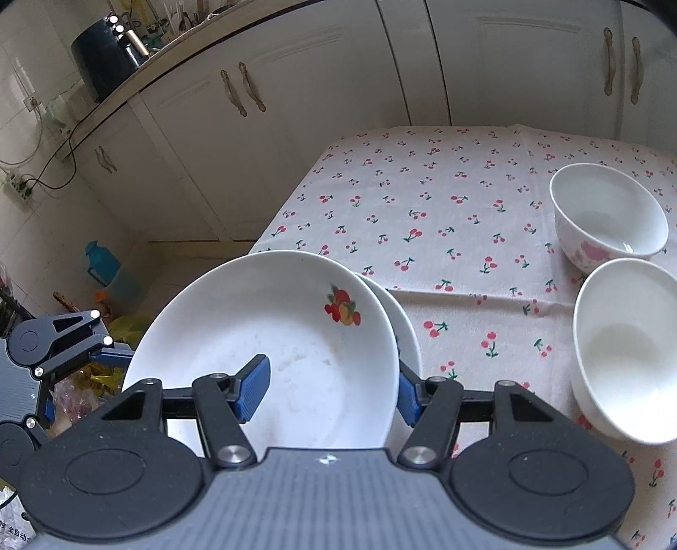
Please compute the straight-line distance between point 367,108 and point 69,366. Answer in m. roughly 0.671 meters
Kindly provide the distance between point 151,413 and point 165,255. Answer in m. roughly 1.657 meters
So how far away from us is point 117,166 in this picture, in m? roughly 1.031 meters
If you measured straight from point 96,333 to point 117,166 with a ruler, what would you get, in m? roughly 1.225 meters
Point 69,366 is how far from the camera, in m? roughly 0.162 meters
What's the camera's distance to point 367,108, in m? roughly 0.592 meters
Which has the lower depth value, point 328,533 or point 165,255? point 328,533
